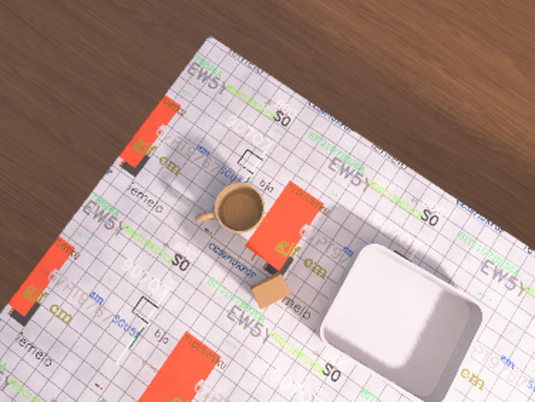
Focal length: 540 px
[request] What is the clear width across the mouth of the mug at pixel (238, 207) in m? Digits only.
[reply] 0.069
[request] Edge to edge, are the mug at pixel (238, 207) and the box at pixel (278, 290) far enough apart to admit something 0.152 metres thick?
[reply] no
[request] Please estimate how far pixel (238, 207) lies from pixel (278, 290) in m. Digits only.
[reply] 0.162
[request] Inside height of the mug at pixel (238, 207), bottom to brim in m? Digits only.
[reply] 0.060
